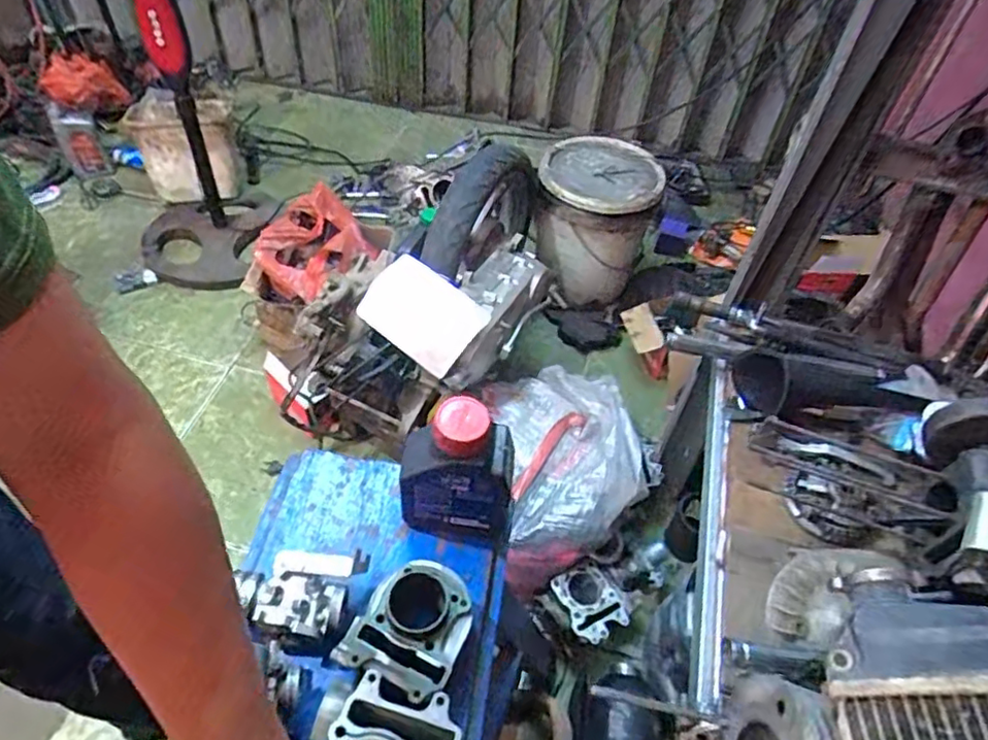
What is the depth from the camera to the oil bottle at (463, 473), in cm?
66.0
